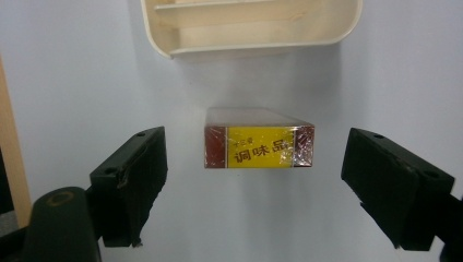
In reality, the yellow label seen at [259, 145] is 0.8 inches wide.
